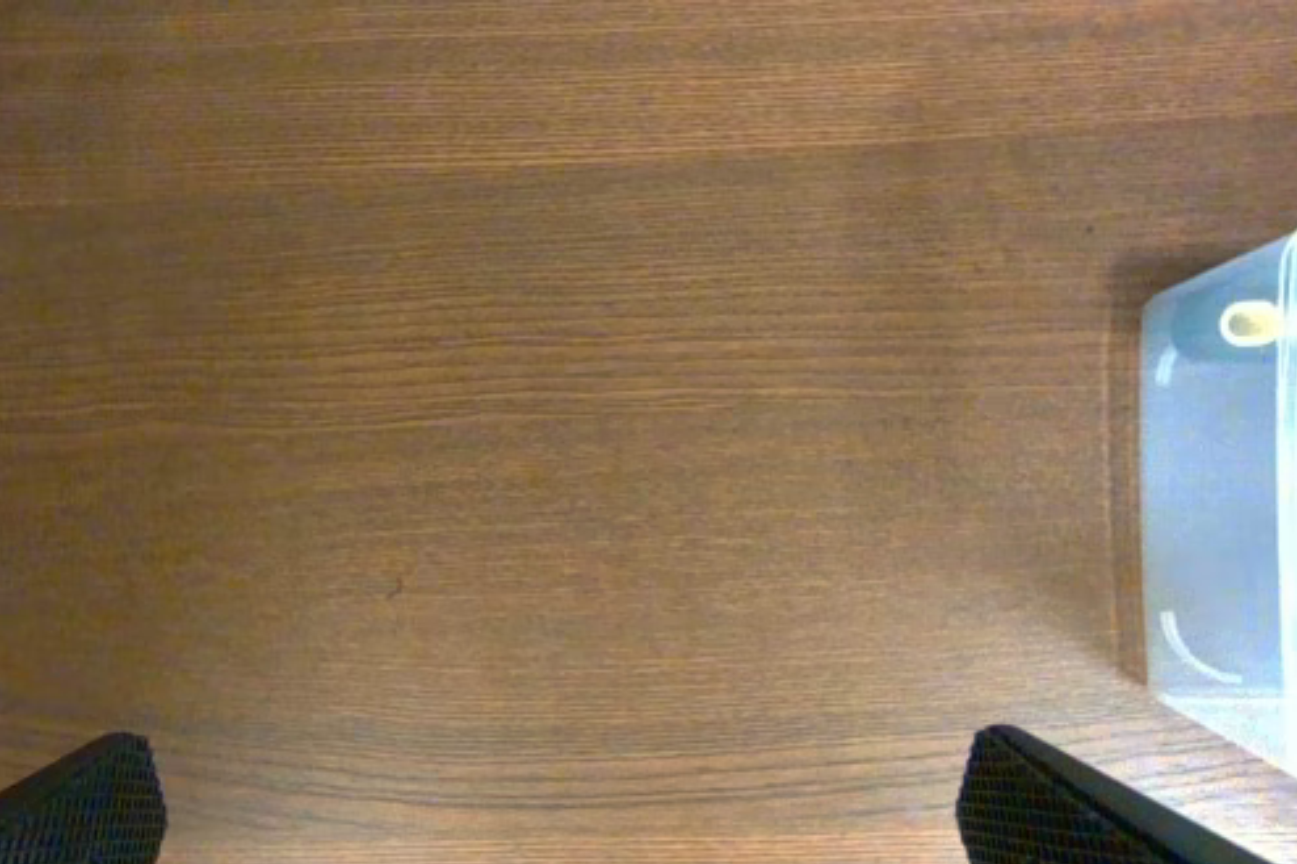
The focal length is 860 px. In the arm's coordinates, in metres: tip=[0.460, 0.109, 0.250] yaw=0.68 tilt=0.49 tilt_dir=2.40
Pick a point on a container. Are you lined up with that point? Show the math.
Container: at (1274, 342)
Where the gripper would land: (614, 576)
Error right in the picture ≈ 0.201 m
Error up in the picture ≈ 0.080 m
Picture right, in the arm's axes = (cos(yaw), sin(yaw)) = (cos(0.68), sin(0.68)) = (0.778, 0.629)
Picture up, in the arm's axes = (-sin(yaw), cos(yaw)) = (-0.629, 0.778)
Move = error right * picture right + error up * picture up = 0.201 * (0.778, 0.629) + 0.080 * (-0.629, 0.778) = (0.106, 0.189) m
New position = tip + move = (0.460, 0.109) + (0.106, 0.189) = (0.566, 0.298) m
Length of the move = sqrt(0.106^2 + 0.189^2) = 0.217 m
Lined up (within 0.02 m)? 0.217 >= 0.02, so no
